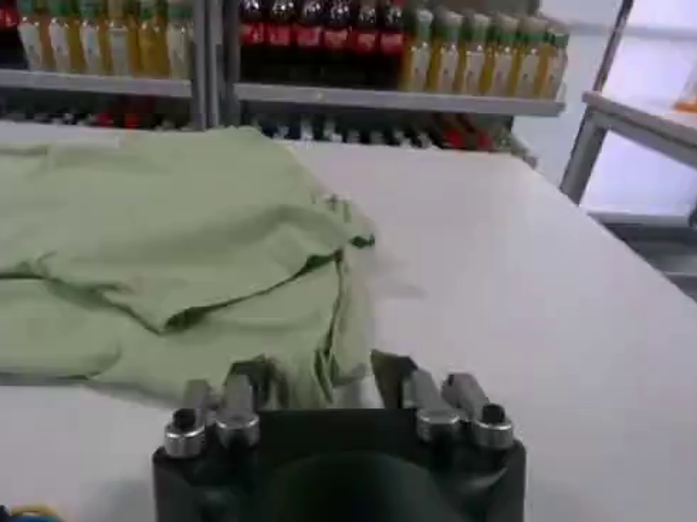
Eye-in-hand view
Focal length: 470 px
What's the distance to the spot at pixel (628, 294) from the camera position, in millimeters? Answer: 345 millimeters
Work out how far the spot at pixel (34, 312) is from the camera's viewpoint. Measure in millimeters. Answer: 249 millimeters
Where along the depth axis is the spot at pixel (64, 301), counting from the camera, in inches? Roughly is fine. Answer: 10 inches
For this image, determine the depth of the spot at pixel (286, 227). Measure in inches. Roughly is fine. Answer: 13 inches
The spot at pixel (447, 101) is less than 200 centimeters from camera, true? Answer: Yes
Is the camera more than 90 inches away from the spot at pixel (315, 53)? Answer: No
